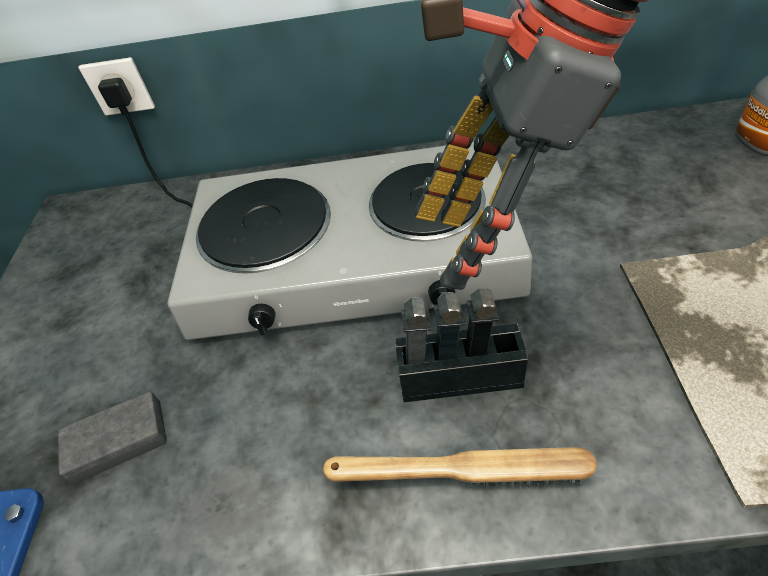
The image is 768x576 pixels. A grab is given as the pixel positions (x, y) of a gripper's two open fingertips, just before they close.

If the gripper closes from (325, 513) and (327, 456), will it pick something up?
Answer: No

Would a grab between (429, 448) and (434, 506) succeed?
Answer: Yes

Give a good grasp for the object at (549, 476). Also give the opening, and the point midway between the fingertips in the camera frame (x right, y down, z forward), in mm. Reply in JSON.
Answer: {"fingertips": [[441, 453], [487, 506]], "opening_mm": 70, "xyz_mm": [81, 195, 543]}

